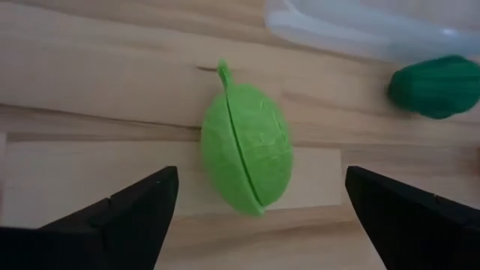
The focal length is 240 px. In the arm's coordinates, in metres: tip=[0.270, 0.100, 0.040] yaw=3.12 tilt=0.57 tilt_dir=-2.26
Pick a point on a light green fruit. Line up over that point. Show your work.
Light green fruit: at (247, 152)
Going straight down, the gripper lands at: (258, 178)
Gap right in the image ≈ -0.005 m
Gap up in the image ≈ 0.013 m
Image right, in the arm's axes = (cos(yaw), sin(yaw)) = (cos(3.12), sin(3.12)) = (-1.000, 0.022)
Image up, in the arm's axes = (-sin(yaw), cos(yaw)) = (-0.022, -1.000)
Move = gap right × image right + gap up × image up = -0.005 × (-1.000, 0.022) + 0.013 × (-0.022, -1.000) = (0.005, -0.013) m
Target = tip + move = (0.270, 0.100) + (0.005, -0.013) = (0.275, 0.087) m
Distance to move = √(0.005² + (-0.013)²) = 0.014 m
Lined up before the move (within 0.02 m)? 0.014 < 0.02, so yes
